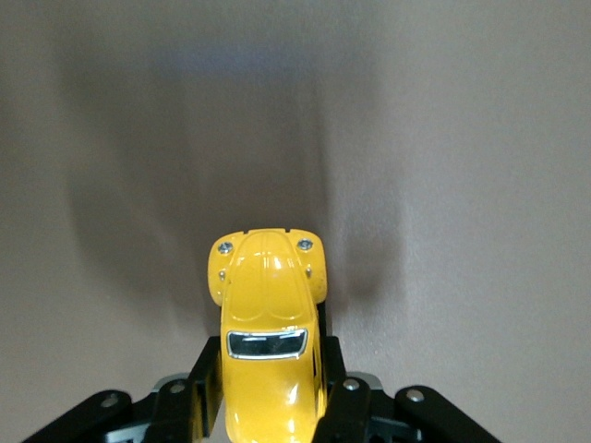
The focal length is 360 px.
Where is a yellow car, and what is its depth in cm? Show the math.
Position in the image: (265, 272)
Edges: (221, 335), (319, 335)
Span in the image = 319 - 221 = 98 px
Real span ≈ 3.5 cm
Distance = focal length * real span / span in the image = 360 * 3.5 / 98 = 12.9 cm
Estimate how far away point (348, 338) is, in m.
0.161
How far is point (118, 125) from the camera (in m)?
0.144
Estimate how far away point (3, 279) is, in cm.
15.9
